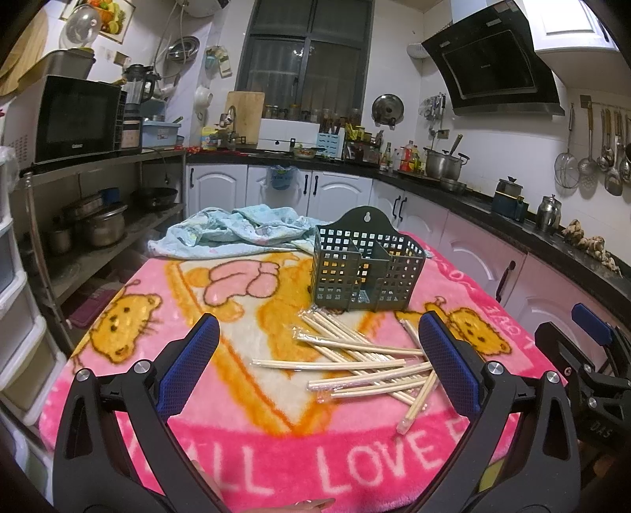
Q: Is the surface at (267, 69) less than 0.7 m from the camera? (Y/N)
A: N.
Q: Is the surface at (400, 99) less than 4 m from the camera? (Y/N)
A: Y.
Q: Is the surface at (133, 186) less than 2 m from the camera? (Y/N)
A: Y.
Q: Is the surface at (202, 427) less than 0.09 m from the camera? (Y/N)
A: N.
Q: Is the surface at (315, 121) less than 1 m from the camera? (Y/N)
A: N.
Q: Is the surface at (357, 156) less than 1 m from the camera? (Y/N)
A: N.
